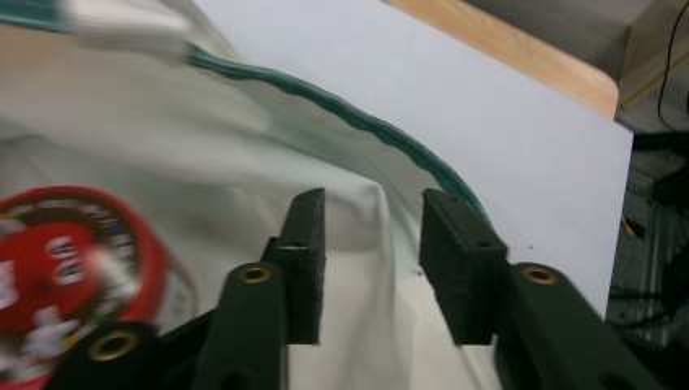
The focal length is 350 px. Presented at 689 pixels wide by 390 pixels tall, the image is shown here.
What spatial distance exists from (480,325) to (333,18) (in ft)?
0.948

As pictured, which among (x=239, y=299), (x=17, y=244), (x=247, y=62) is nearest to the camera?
(x=239, y=299)

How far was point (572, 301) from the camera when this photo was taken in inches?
2.37

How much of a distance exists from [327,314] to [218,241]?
0.235 feet

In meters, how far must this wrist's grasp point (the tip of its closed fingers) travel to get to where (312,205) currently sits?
0.024

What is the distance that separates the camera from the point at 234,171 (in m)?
0.189

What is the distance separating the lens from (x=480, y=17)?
0.371 m

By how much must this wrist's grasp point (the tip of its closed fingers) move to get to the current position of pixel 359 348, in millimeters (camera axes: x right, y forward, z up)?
(-1, 67, -72)

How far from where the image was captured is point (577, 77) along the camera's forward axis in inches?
13.75

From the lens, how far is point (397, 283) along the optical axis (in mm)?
198

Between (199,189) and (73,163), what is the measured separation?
0.070 m

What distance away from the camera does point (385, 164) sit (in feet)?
0.721

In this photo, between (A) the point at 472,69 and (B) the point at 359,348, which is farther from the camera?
(A) the point at 472,69

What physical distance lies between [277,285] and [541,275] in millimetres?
51

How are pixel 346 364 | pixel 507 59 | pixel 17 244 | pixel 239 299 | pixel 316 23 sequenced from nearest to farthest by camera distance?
1. pixel 239 299
2. pixel 17 244
3. pixel 346 364
4. pixel 316 23
5. pixel 507 59

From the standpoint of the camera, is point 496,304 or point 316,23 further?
point 316,23

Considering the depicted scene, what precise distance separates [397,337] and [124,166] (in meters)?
0.180

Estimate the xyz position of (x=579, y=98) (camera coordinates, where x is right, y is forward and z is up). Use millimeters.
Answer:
(225, 335, 92)

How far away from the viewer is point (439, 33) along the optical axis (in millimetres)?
314

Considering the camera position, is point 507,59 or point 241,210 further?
point 507,59

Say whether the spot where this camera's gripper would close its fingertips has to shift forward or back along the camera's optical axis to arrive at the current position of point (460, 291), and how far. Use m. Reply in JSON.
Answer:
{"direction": "back", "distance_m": 0.036}

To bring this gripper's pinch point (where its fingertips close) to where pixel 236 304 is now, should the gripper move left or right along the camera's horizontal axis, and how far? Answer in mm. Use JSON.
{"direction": "left", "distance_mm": 27}

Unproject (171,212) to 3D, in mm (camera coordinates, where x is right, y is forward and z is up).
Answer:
(-97, 197, -10)

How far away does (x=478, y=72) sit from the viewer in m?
0.297

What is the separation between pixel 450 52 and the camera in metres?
0.304

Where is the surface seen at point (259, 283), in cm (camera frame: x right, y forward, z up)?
(-1.6, 6.5, -1.7)

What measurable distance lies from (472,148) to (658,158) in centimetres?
130.9
